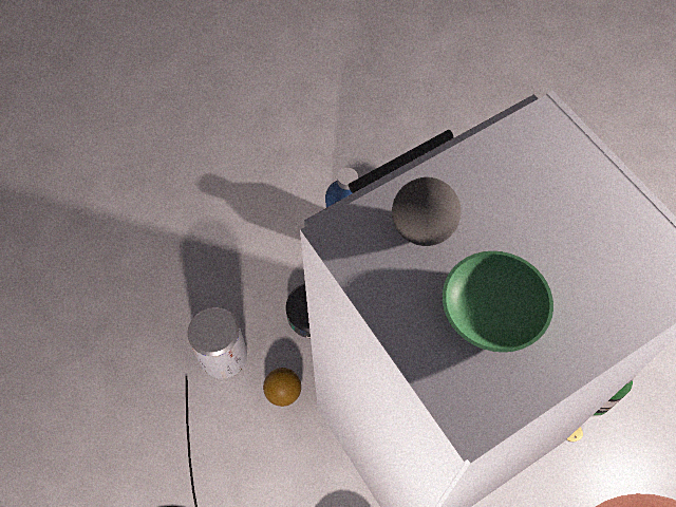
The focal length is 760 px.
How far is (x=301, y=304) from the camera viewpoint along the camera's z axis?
118.0 centimetres

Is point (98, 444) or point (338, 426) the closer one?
point (338, 426)

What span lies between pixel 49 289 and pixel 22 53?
51.8cm

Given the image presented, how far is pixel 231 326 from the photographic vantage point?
1082mm

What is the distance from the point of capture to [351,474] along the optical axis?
1.095 metres

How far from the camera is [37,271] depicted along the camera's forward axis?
49.07 inches

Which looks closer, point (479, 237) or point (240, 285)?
point (479, 237)

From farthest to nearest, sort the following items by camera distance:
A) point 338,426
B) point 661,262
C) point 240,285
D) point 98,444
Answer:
point 240,285 > point 98,444 > point 338,426 > point 661,262

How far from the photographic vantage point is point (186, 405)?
3.738 ft

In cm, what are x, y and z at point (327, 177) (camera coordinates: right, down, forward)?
(-1.8, -13.2, 132.8)

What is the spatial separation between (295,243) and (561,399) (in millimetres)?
739

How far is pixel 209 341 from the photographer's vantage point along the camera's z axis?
3.518 ft

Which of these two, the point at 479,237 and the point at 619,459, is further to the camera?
the point at 619,459

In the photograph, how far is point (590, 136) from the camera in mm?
695

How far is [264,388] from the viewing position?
3.650ft

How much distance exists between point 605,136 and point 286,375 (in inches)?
28.52

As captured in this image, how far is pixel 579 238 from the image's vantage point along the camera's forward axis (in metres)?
0.648

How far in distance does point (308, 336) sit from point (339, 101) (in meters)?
0.469

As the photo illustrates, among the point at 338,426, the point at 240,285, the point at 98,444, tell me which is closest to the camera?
the point at 338,426

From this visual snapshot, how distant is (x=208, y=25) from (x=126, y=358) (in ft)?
2.261

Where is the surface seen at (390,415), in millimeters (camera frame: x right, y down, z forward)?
(49, 151, 707)

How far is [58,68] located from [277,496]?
0.903 metres

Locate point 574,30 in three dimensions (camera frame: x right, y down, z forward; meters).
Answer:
(0.460, -0.435, 1.484)
